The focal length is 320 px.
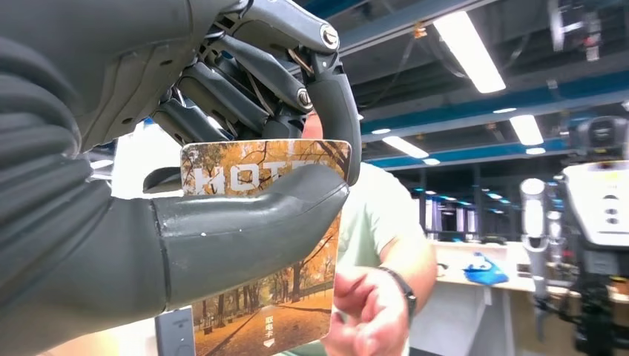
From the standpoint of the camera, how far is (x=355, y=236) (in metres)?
0.683

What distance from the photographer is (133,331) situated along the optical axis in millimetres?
393

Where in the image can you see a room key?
(278, 304)

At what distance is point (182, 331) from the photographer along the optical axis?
15.31 inches

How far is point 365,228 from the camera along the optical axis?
68.1cm

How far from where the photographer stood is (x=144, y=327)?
0.401 metres
